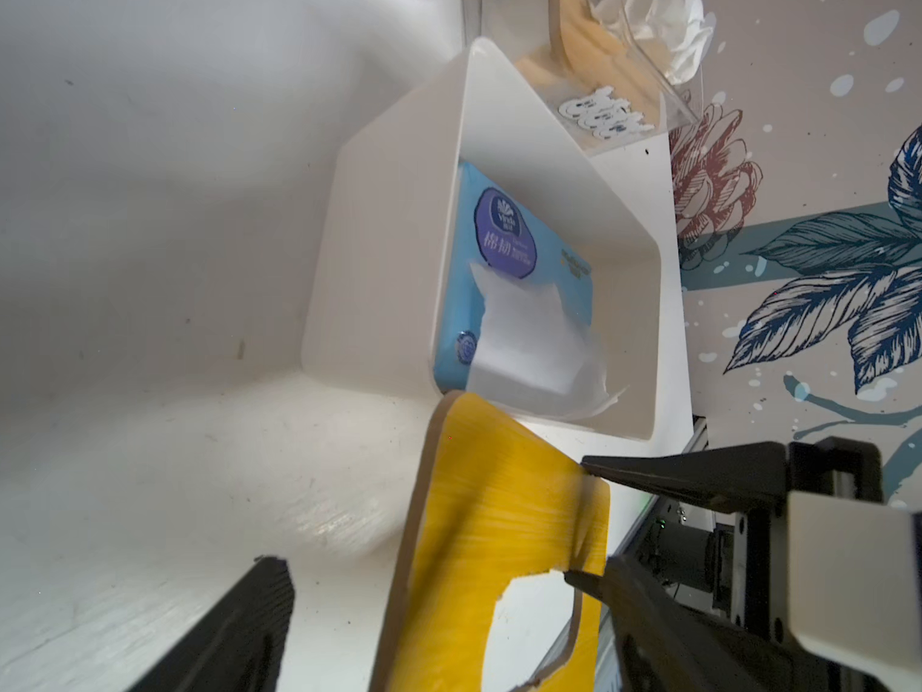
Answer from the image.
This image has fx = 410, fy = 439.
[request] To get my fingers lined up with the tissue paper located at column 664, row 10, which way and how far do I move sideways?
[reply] 12.2 centimeters to the right
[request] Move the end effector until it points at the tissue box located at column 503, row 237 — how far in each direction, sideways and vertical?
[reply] 2.6 centimeters to the right, 4.1 centimeters up
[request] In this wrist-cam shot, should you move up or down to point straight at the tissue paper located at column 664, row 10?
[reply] Up
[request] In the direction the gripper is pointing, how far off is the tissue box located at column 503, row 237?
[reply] About 13.7 centimeters
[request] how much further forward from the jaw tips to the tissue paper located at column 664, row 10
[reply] About 22.2 centimeters
